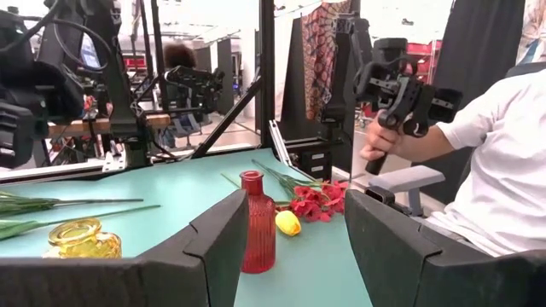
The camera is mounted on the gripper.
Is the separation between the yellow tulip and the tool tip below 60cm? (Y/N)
Y.
